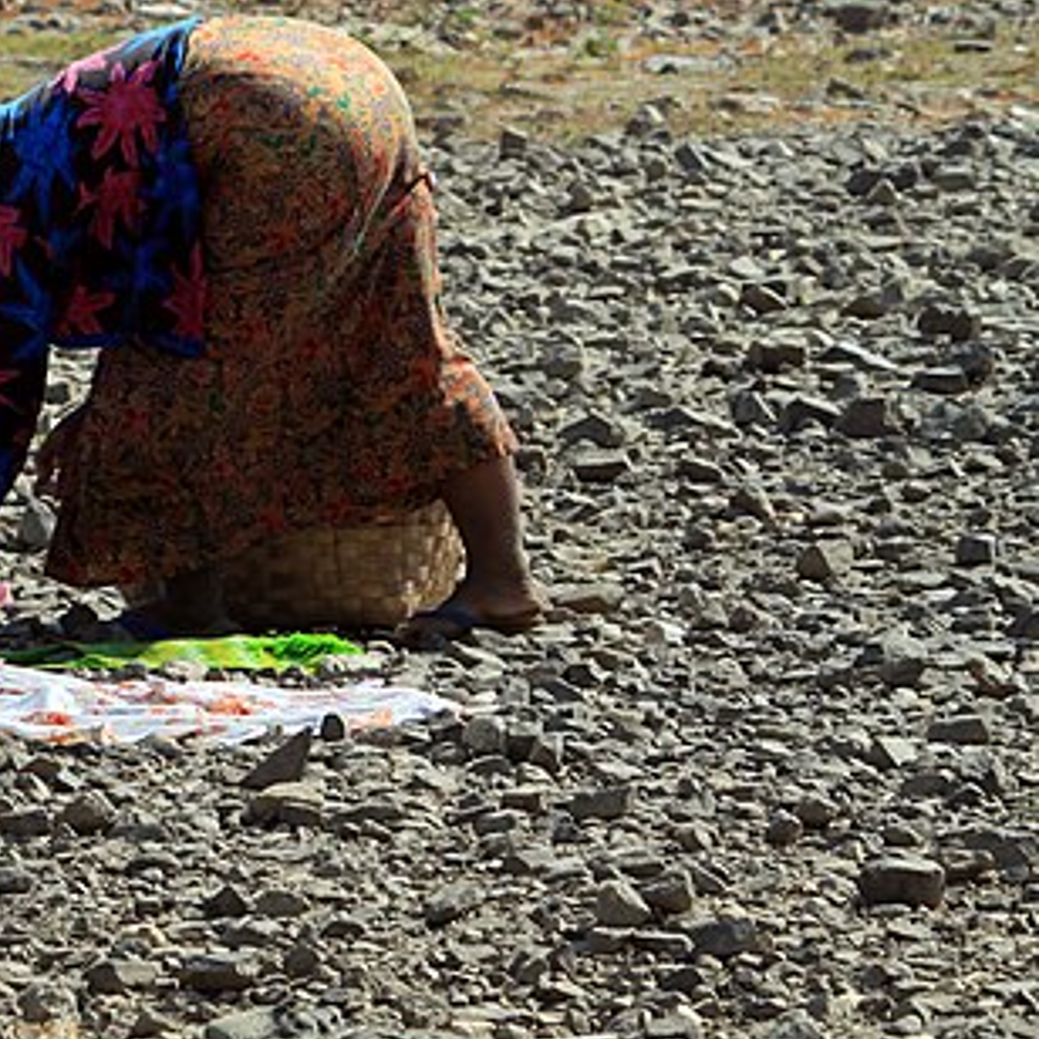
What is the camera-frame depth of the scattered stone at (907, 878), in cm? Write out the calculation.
Edges: (856, 881), (946, 882)
True span parallel to the image plane ≈ 13.8 cm
Span in pixels = √((946 − 856)² + (882 − 881)²) = 90 px
Focal length ≈ 8340 px
Depth = focal length × true span / span in pixels = 8340 × 13.8 / 90 = 1278.8 cm
